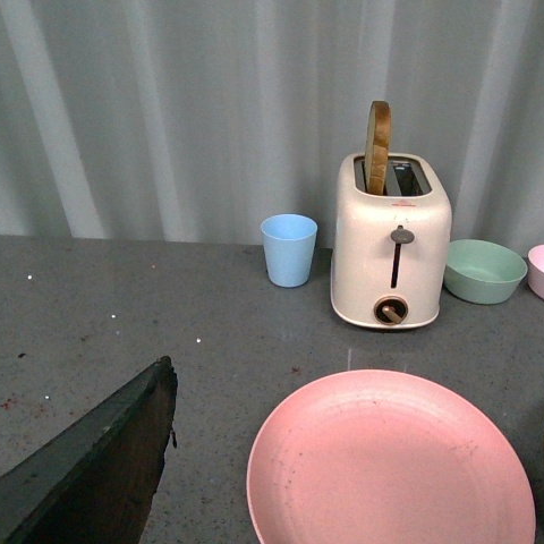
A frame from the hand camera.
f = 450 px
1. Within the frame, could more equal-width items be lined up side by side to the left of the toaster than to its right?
Yes.
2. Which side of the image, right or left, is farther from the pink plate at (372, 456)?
Left.
